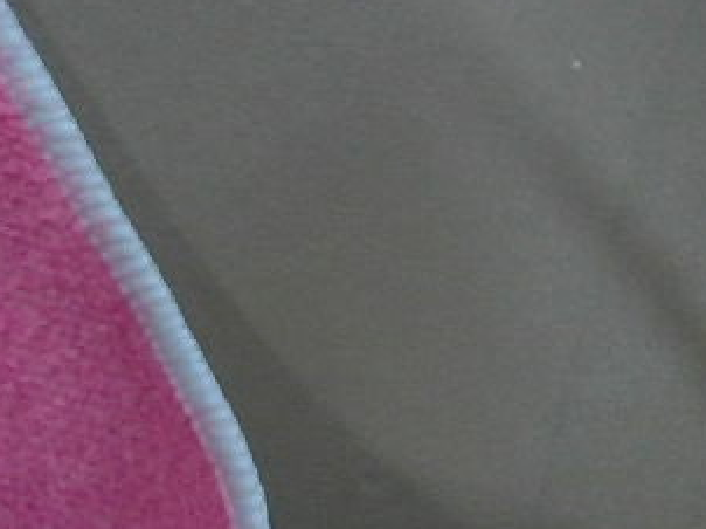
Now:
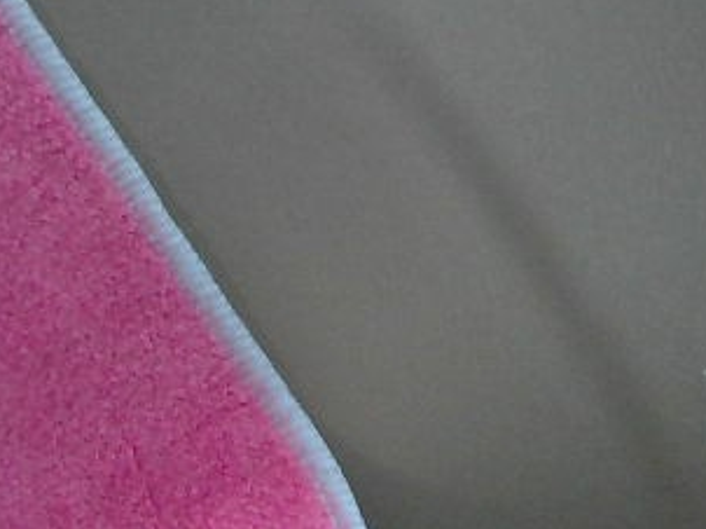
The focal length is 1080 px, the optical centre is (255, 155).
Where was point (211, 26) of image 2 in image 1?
out of view
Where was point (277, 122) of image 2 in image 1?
out of view
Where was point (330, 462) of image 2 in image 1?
[72, 123]
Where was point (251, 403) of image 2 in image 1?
out of view
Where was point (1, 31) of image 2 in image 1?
out of view
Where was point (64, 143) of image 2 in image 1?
out of view
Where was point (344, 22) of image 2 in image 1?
out of view
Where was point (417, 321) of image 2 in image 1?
out of view
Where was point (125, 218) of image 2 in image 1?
out of view
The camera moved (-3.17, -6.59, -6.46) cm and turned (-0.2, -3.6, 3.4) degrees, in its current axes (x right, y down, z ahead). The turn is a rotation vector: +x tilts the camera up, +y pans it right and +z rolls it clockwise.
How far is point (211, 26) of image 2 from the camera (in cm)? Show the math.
In image 1: out of view, so can't triangulate
Estimated depth ≈ 22.2 cm
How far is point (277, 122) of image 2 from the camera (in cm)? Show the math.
In image 1: out of view, so can't triangulate
Estimated depth ≈ 22.2 cm
